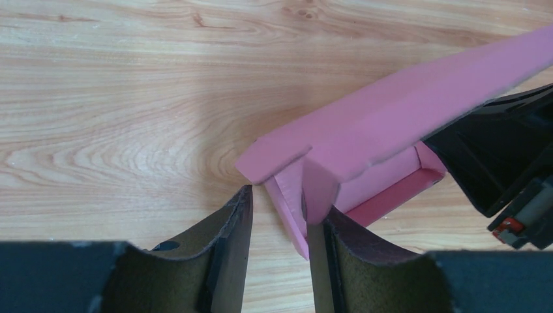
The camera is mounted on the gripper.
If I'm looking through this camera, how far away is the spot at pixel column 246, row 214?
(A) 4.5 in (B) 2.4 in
(A)
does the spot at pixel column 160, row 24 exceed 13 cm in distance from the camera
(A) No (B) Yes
(B)
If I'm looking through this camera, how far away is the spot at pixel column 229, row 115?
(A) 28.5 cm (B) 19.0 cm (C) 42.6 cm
(B)
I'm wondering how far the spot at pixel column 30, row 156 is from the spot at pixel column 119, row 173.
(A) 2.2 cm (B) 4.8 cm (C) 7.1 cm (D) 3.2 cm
(B)
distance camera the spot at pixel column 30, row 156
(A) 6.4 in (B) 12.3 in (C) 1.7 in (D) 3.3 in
(A)
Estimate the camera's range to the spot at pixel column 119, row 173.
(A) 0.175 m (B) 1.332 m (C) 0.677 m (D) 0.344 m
(A)
